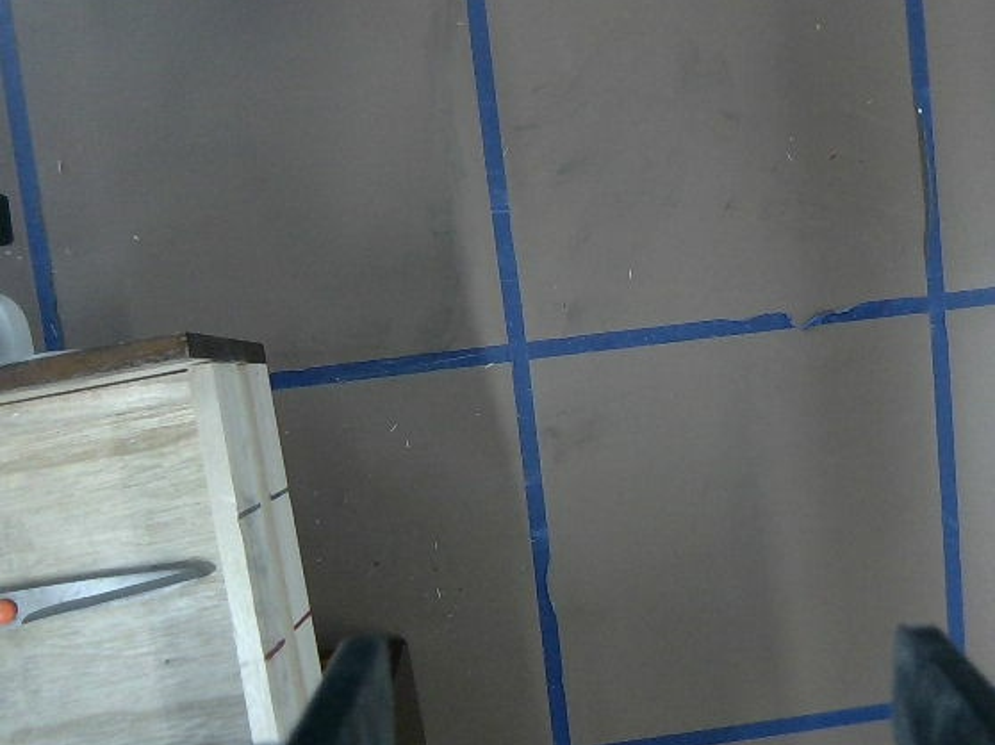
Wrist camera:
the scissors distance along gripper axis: 6.5 inches
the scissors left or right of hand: left
